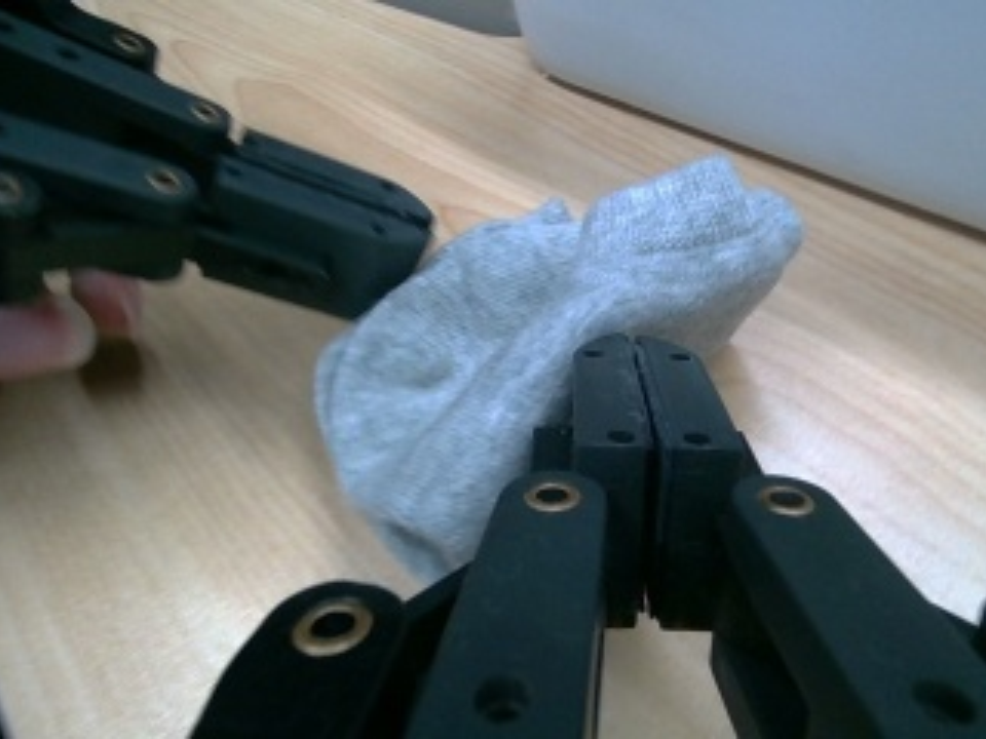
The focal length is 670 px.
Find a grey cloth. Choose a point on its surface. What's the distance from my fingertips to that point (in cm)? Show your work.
Where the fingertips would meet: pixel (628, 408), depth ≈ 11.2 cm
Grey cloth: pixel (442, 377), depth ≈ 11.0 cm
Ahead = object depth - fingertip depth = 11.0 - 11.2 = -0.2 cm
Right of the fingertips ≈ -3.1 cm
Down from the fingertips ≈ -0.5 cm
Straight-line distance = sqrt(ahead^2 + right^2 + down^2) = sqrt((-0.2)^2 + (-3.1)^2 + (-0.5)^2) = 3.1 cm
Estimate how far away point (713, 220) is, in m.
0.09
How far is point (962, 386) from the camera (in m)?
0.14
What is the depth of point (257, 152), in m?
0.13
